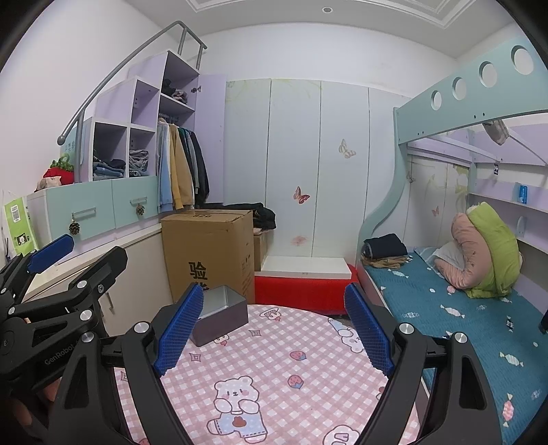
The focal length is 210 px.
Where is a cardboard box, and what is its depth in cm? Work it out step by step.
Location: (261, 240)
Endpoints: (261, 233), (262, 264)
Size in the image = sqrt((262 - 261)^2 + (264 - 233)^2) = 31 px
Actual size: about 22.6 cm
Distance from the camera = focal length * actual size / size in the image = 210 * 22.6 / 31 = 153.1 cm
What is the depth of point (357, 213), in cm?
158.4
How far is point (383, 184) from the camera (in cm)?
150.3
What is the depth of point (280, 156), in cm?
155.4
